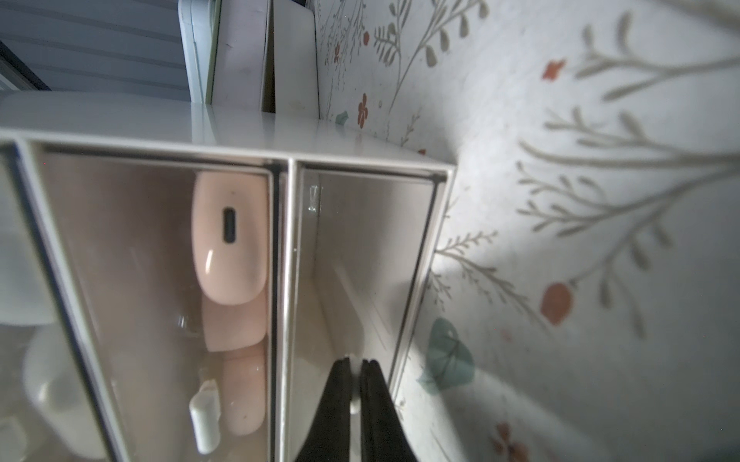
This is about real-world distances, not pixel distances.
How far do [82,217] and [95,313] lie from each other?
0.077ft

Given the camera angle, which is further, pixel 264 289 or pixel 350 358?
pixel 350 358

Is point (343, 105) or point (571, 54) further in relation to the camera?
point (343, 105)

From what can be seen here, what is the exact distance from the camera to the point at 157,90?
20.76 inches

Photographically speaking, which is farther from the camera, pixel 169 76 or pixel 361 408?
pixel 169 76

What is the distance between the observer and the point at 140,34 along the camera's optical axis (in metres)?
0.41

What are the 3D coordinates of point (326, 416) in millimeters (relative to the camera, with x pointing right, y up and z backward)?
(-8, -46, -67)

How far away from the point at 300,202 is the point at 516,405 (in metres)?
0.07

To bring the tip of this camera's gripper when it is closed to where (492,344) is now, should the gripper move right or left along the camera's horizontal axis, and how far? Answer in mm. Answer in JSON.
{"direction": "right", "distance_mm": 34}

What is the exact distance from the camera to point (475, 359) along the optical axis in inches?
2.89

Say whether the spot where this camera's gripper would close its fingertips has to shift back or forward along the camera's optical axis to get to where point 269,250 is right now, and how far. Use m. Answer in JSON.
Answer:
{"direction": "back", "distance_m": 0.027}

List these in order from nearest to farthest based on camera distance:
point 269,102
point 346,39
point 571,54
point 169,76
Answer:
point 571,54, point 346,39, point 269,102, point 169,76

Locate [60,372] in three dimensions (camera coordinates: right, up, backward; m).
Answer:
(-0.078, -0.036, -0.068)

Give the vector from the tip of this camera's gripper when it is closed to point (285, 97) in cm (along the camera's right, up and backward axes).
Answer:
(-6.8, 16.0, -14.1)

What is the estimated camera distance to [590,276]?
0.05 metres

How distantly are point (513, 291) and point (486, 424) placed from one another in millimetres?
36

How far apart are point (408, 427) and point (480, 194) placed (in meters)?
0.09

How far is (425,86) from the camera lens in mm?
94

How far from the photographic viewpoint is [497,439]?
2.61 inches

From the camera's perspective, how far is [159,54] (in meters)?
0.45

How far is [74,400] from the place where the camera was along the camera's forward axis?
0.235 ft

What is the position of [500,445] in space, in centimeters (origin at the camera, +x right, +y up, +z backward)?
(3.6, -5.2, -6.6)

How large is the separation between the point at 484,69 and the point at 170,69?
2.007 feet

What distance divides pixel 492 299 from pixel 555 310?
0.02 metres

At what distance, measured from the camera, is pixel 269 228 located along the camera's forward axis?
0.07 meters

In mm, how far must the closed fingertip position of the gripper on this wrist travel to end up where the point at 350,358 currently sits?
6

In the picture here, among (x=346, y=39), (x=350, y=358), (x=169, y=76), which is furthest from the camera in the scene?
(x=169, y=76)
